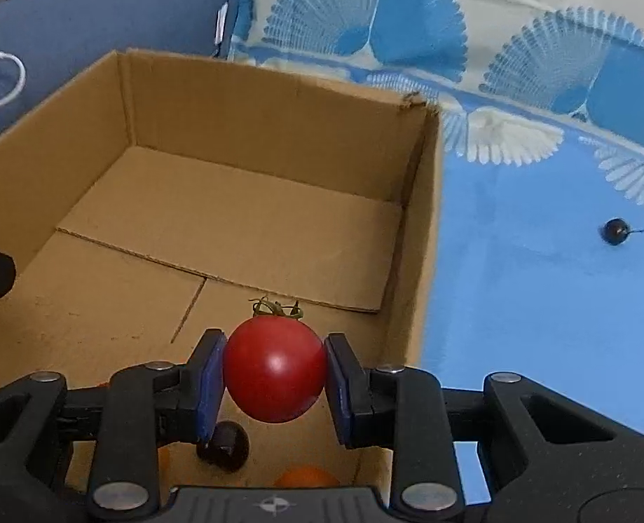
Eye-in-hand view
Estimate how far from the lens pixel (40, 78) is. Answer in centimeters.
Looks like 37.3 centimeters.
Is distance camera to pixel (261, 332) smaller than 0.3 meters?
yes
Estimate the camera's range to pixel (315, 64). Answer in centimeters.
Its depth is about 67.5 centimeters.
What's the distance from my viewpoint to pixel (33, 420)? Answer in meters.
It's about 0.073 meters away.
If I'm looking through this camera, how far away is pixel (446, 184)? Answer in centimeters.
52.4 centimeters.
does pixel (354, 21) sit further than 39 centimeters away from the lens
yes
